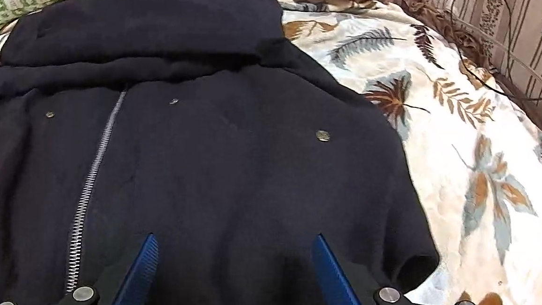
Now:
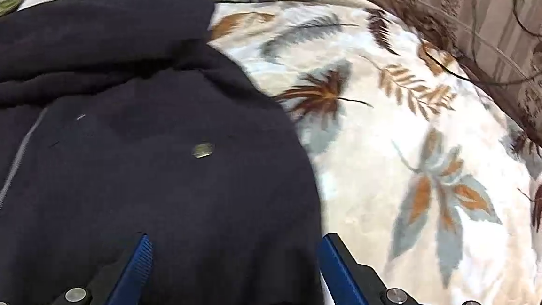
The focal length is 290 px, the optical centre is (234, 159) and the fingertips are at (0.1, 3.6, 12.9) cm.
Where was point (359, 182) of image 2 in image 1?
[431, 175]
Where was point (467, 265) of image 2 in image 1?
[515, 249]
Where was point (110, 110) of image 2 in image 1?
[204, 98]
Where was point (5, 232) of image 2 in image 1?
[98, 210]
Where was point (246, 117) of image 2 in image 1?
[353, 113]
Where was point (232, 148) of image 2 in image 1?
[351, 137]
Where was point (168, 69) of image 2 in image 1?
[255, 66]
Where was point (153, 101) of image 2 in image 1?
[250, 94]
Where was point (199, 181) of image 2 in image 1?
[325, 165]
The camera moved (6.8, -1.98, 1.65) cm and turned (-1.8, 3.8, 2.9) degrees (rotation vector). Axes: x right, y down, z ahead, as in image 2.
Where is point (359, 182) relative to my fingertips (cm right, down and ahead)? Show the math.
Match in image 1: (431, 175)
Lens distortion: too large to triangulate
Depth ≈ 22.3 cm
Right of the camera ≈ 10.3 cm
Down from the camera ≈ 1.9 cm
From the fingertips = (right, down, depth) − fingertips = (10.3, 1.9, 22.3) − (0.1, 3.6, 12.9) = (10.2, -1.7, 9.4) cm
Would closing now pinch that exact spot? no
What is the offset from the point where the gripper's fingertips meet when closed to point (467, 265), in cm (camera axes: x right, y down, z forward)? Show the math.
Match in image 1: (515, 249)
Lens distortion: large, but it mostly cancels out here
With the camera's turn undone = (515, 249) rotated by (1.8, -3.8, -2.9) degrees = (481, 221)
Parallax in y = 221 − 265 = -44 px
Pixels from centre = 221 − 159 = 62 px
Depth = (focal length × move down − pixels from centre × move ahead) / parallax = (290 × (-1.98) − 62 × 1.65) / (-44) = (-574.2 − 102.3) / (-44) = -676.5 / (-44) = 15.4 cm
Right of the camera ≈ 17.5 cm
Down from the camera ≈ 8.0 cm
From the fingertips = (right, down, depth) − fingertips = (17.5, 8.0, 15.4) − (0.1, 3.6, 12.9) = (17.4, 4.4, 2.5) cm
Would closing now pinch that exact spot? no
